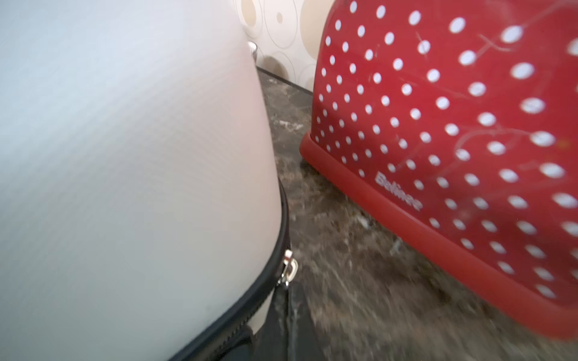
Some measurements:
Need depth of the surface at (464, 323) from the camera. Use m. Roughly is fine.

0.16 m

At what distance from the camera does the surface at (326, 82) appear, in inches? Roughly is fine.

8 in

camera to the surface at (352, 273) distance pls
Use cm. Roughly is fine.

19 cm

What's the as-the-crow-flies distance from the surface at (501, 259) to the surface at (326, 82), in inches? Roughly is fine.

7 in

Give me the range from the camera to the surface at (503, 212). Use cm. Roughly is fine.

13 cm

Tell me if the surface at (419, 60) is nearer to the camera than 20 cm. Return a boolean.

True

